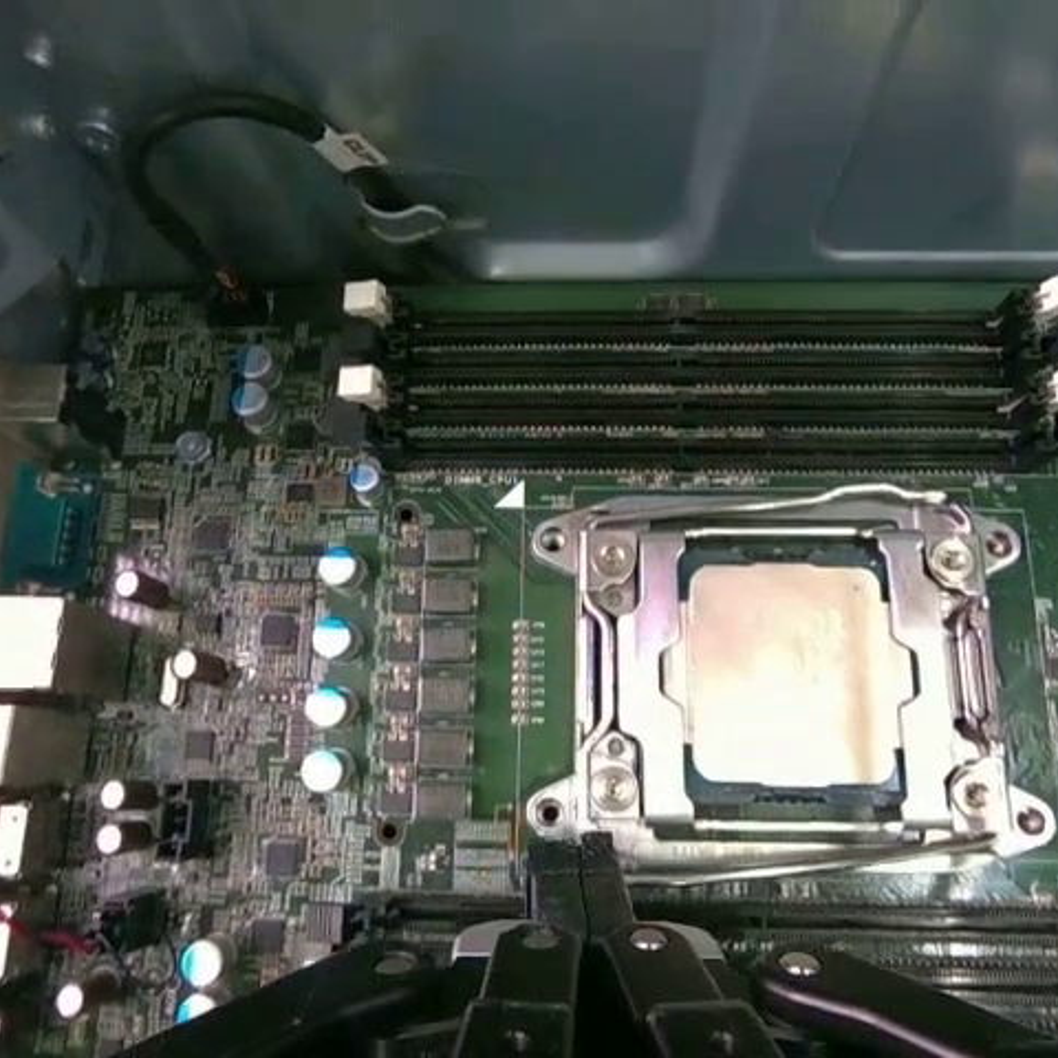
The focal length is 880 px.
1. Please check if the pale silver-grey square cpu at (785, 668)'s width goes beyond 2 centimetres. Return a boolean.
true
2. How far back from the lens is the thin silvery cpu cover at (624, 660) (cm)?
approximately 17.6 centimetres
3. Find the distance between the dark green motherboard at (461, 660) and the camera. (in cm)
approximately 17.8 centimetres
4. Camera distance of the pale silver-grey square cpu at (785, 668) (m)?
approximately 0.172 metres
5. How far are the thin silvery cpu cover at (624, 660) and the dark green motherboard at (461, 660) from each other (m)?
approximately 0.033 metres
